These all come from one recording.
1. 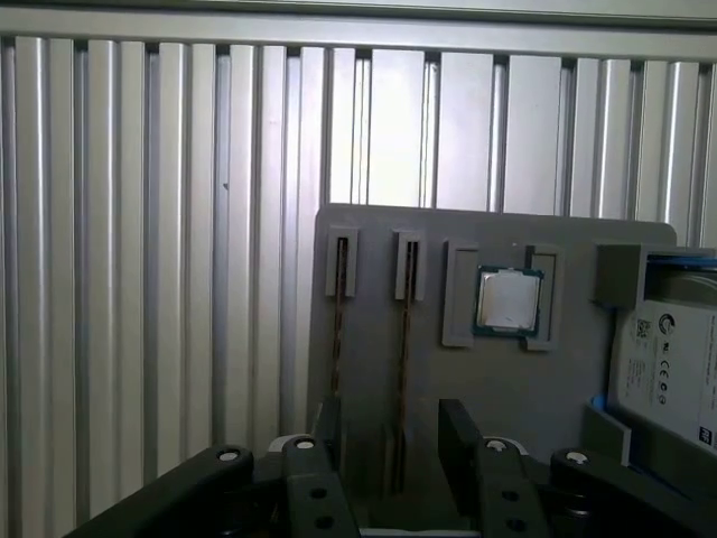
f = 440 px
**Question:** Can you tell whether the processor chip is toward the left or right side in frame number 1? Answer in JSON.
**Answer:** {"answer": "right"}

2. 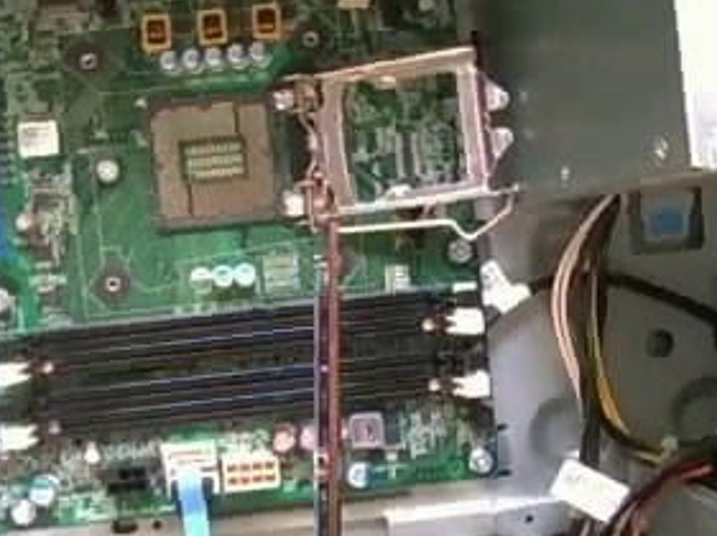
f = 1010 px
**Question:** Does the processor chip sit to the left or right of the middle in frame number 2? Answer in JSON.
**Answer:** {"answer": "left"}

